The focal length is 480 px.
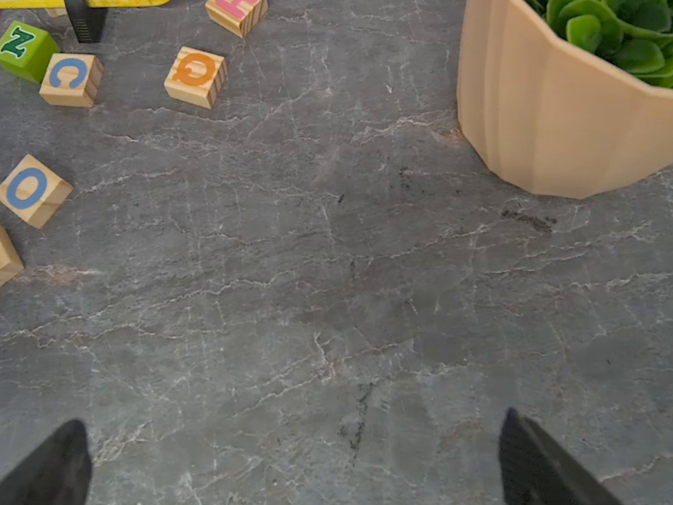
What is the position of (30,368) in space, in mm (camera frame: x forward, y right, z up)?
(250, -164, -57)

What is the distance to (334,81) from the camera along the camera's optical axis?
29.4 cm

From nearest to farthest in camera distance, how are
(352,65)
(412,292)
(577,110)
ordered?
(577,110)
(412,292)
(352,65)

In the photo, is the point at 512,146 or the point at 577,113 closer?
the point at 577,113

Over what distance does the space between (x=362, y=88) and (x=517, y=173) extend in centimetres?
10.4

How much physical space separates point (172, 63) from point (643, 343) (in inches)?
12.04

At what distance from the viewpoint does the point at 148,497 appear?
0.777 ft

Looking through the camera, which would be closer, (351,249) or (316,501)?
(316,501)

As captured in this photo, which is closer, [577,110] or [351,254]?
[577,110]

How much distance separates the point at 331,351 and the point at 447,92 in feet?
0.529

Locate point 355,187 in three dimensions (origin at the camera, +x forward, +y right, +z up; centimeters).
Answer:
(27.6, 1.0, 3.7)

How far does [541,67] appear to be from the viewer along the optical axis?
0.572 ft

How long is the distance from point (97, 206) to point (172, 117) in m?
0.068

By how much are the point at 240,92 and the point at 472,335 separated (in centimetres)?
18.9

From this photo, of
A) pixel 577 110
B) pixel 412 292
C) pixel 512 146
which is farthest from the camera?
pixel 412 292

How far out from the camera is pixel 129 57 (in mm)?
298

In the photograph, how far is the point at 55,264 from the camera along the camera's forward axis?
26.3 centimetres

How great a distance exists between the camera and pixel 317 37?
302 millimetres

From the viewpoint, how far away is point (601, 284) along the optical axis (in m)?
0.264

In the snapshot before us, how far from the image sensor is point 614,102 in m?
0.168

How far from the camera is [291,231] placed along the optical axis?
10.60 inches

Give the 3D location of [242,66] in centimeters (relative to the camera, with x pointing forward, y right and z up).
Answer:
(29.6, -6.2, 11.5)

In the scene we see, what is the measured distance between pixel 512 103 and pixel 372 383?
0.459 ft
